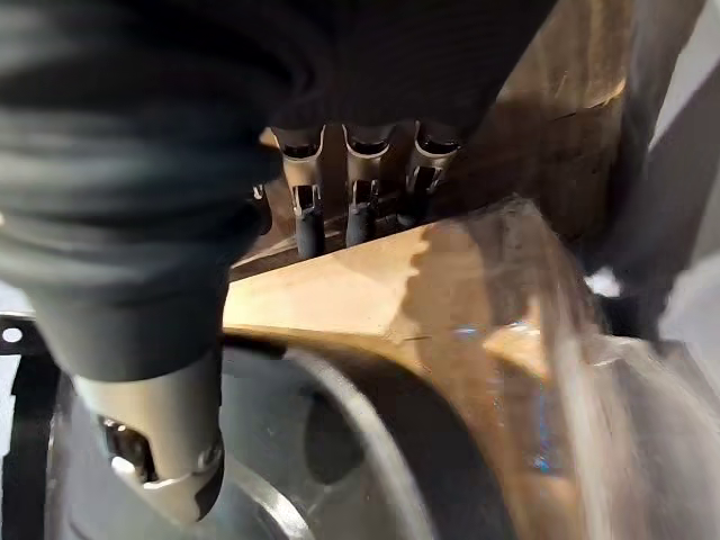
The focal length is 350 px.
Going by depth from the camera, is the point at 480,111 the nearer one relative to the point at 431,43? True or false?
false
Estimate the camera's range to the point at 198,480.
roughly 7.8 centimeters
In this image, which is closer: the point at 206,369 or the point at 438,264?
the point at 206,369
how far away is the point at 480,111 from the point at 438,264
roughly 5.0 centimeters
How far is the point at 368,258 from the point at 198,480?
roughly 8.9 centimeters
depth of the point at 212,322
roughly 6.3 centimeters
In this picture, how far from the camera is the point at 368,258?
roughly 13.5 centimeters
